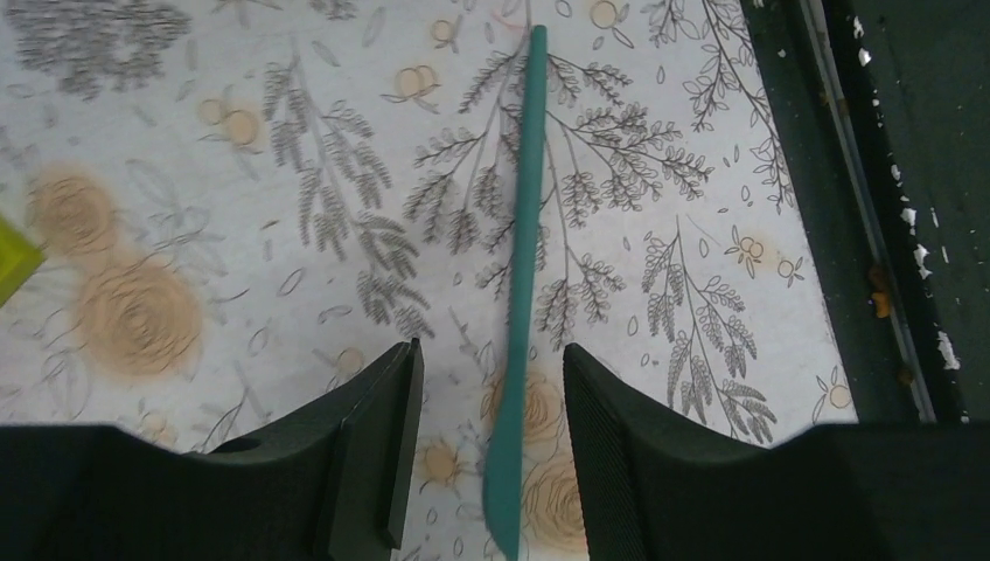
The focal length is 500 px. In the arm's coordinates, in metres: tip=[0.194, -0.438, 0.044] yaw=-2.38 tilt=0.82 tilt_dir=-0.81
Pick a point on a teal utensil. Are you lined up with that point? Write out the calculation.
Teal utensil: pixel (503, 462)
Spot straight below the gripper: (491, 334)
Error right in the image: about 0.004 m
Error up in the image: about -0.047 m
Image right, in the arm's axes = (cos(yaw), sin(yaw)) = (cos(-2.38), sin(-2.38)) = (-0.724, -0.690)
Image up, in the arm's axes = (-sin(yaw), cos(yaw)) = (0.690, -0.724)
Move = error right * image right + error up * image up = 0.004 * (-0.724, -0.690) + (-0.047) * (0.690, -0.724) = (-0.035, 0.031) m
Goal = tip + move = (0.194, -0.438) + (-0.035, 0.031) = (0.159, -0.407) m
Distance to move = sqrt((-0.035)^2 + 0.031^2) = 0.047 m
Lined up (within 0.02 m)? 0.047 >= 0.02, so no
